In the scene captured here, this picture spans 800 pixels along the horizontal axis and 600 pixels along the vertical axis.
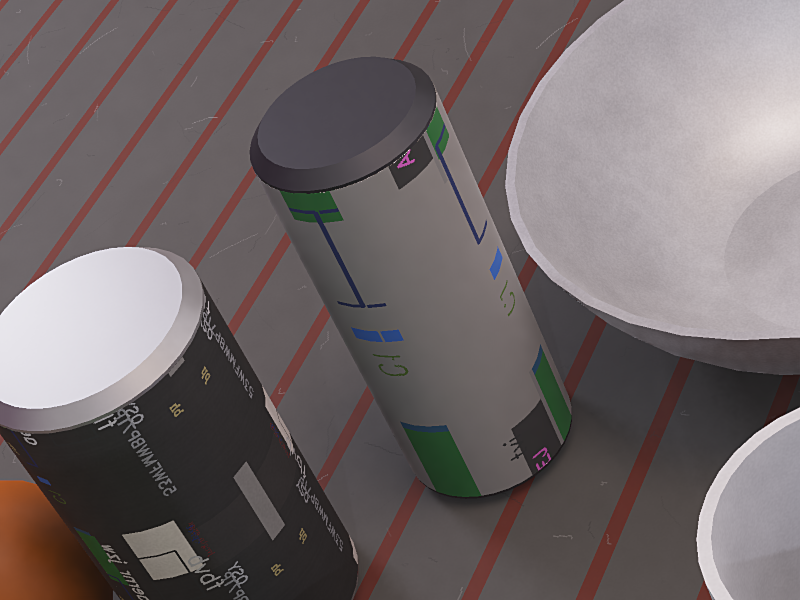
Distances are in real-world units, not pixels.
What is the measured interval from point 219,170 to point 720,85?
0.21 meters

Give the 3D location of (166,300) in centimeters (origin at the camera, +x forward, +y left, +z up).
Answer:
(50.1, 6.0, 0.0)

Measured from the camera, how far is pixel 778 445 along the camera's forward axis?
0.41 meters

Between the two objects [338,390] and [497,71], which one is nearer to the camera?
[338,390]

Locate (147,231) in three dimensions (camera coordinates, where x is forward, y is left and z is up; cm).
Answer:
(74.1, 9.7, 2.6)

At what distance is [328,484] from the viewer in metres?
0.61

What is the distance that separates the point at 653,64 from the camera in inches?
25.13

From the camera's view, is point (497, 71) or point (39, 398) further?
point (497, 71)

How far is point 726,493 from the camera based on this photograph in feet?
1.33

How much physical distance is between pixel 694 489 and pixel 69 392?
0.602 feet

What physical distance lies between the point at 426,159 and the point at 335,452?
0.15m

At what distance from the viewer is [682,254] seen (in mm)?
617

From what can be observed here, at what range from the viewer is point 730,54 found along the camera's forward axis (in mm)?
642

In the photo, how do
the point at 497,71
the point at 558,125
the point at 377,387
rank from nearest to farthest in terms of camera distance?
the point at 377,387, the point at 558,125, the point at 497,71

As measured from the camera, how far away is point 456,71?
2.445 feet

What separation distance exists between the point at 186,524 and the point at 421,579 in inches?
3.43

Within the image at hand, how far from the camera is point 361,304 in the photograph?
1.727 feet
